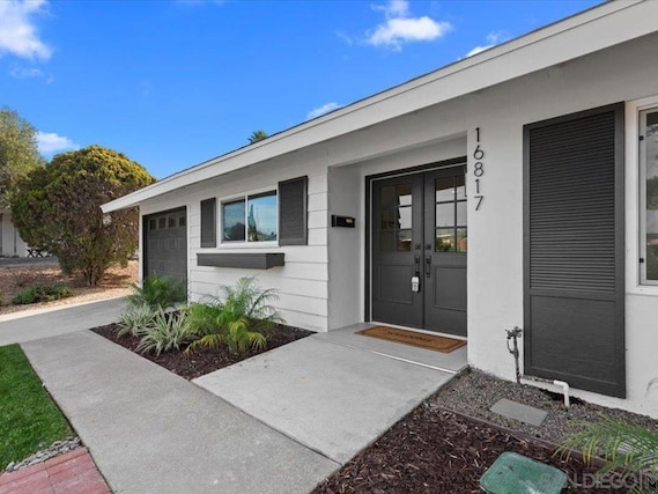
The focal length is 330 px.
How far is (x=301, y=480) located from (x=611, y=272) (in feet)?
8.05

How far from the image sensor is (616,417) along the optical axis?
7.68ft

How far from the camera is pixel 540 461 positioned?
186cm

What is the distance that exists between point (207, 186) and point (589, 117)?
18.9 ft

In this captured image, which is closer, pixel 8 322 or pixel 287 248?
pixel 287 248

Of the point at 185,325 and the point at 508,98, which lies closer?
the point at 508,98

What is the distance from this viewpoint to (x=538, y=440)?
2.03m

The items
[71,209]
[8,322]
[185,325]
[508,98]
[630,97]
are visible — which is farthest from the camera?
[71,209]

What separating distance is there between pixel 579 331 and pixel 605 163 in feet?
4.02

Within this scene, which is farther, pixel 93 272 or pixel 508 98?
pixel 93 272

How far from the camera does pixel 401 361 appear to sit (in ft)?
10.7

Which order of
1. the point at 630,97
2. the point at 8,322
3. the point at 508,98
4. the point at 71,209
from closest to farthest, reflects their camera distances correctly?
the point at 630,97 < the point at 508,98 < the point at 8,322 < the point at 71,209

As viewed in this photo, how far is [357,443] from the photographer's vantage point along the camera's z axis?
201 cm

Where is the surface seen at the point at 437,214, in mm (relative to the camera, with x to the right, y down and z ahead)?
(1293, -387, 4047)

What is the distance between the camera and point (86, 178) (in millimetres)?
9131

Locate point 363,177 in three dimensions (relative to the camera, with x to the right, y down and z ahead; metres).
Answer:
(0.48, -0.97, 4.71)

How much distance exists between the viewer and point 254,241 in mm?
5562

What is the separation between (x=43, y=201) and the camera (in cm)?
898

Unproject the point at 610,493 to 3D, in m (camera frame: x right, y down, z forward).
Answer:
(1.31, 1.15, 1.61)

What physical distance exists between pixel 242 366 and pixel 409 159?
10.0 feet

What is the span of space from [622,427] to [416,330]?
287 centimetres

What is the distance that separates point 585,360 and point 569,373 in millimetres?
155

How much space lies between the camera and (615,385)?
94.8 inches
